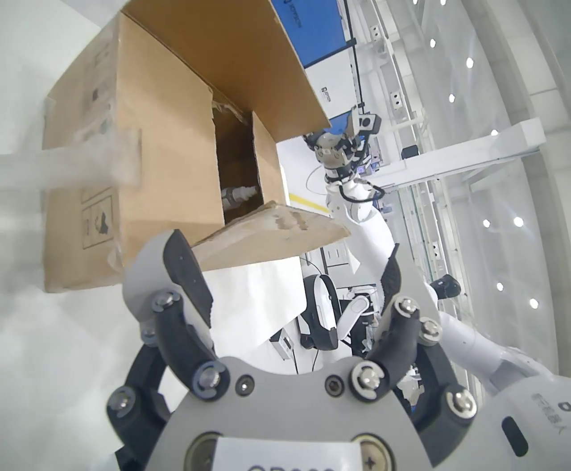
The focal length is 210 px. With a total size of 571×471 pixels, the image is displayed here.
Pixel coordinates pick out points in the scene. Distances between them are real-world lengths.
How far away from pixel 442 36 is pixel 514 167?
10.963ft

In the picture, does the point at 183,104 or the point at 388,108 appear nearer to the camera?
the point at 183,104

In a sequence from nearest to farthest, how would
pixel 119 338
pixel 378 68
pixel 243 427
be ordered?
pixel 243 427 → pixel 119 338 → pixel 378 68

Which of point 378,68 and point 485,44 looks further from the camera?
point 378,68

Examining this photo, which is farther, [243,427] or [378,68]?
[378,68]

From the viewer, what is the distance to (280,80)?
0.28 meters

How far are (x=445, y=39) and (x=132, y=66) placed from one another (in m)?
6.97

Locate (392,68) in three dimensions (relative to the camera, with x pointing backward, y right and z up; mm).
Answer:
(-4934, 2470, 4056)

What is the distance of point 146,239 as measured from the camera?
16.0 cm

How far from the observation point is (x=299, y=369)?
1.81 meters

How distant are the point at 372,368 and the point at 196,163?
0.23 meters

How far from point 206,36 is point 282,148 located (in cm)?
264.5

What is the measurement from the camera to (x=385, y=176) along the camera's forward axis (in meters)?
5.26

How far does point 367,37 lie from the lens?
4.58 m

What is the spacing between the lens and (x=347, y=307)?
201.7 cm

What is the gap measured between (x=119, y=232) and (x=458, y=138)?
6573 mm

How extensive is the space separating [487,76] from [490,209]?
2841 mm

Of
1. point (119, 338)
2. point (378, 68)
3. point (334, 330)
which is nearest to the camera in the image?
point (119, 338)

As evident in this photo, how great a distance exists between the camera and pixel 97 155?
6.16 inches

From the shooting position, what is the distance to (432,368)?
7.2 cm

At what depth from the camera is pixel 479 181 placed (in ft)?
16.29

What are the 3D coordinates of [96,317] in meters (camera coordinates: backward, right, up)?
(-0.240, -0.231, -0.097)

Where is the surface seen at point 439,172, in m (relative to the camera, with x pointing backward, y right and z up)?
(-4.725, 3.396, 1.435)
